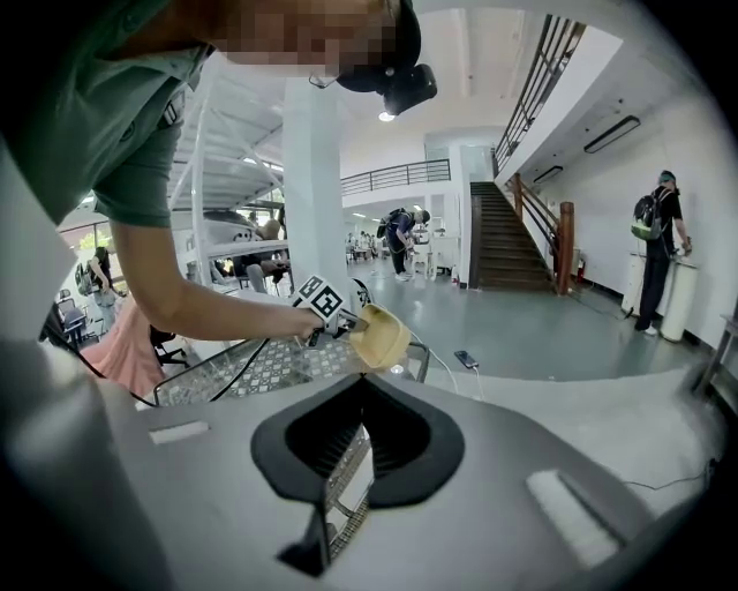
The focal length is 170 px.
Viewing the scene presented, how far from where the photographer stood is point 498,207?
118.37 inches

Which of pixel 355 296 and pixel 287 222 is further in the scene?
pixel 355 296

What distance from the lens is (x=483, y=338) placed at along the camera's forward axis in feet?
3.43

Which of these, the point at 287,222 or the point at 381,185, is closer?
the point at 287,222

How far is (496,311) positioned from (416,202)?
499.5cm

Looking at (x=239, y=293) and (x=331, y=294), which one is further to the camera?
(x=239, y=293)

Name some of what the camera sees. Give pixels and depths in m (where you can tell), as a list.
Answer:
- container [383,336]: 0.377 m
- mesh table [271,372]

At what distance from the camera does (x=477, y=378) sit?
2.396 feet

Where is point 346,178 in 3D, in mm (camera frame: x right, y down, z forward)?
(-739, -4166, 5718)

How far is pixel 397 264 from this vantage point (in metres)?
2.88

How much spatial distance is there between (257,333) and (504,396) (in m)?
0.97

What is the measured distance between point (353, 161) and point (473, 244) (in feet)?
18.33

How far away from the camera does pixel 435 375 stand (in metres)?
0.80

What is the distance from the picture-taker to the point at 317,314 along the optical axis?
1.078ft

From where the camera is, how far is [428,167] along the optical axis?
15.127 ft

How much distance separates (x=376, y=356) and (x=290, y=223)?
0.80 meters

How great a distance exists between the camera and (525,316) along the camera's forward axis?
3.993ft

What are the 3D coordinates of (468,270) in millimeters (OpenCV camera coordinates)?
(1332, -279, 2083)
